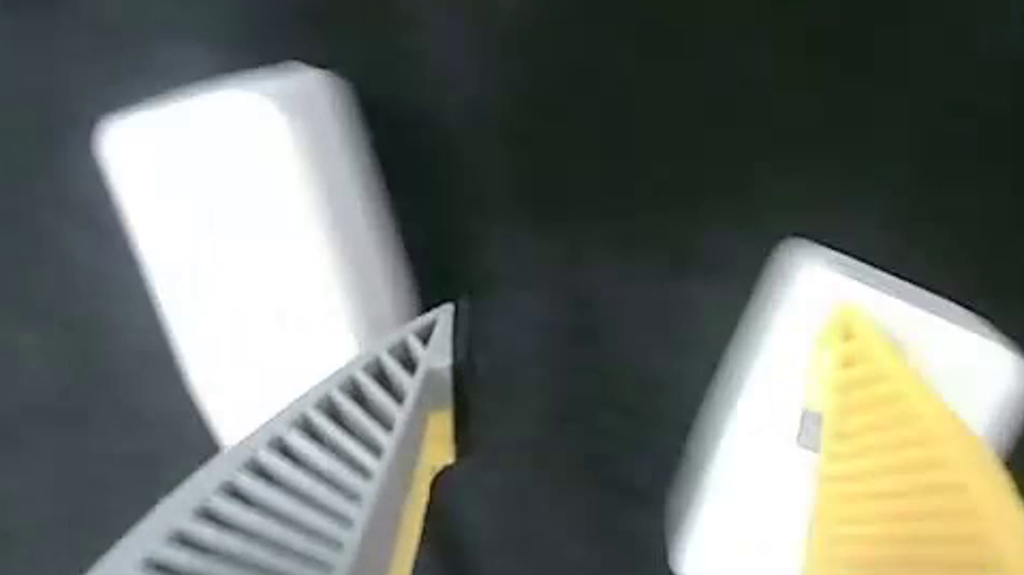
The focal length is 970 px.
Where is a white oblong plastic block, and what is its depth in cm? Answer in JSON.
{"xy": [244, 176], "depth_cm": 12.1}
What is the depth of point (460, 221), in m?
0.143
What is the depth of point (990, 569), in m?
0.086
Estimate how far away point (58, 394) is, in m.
0.155
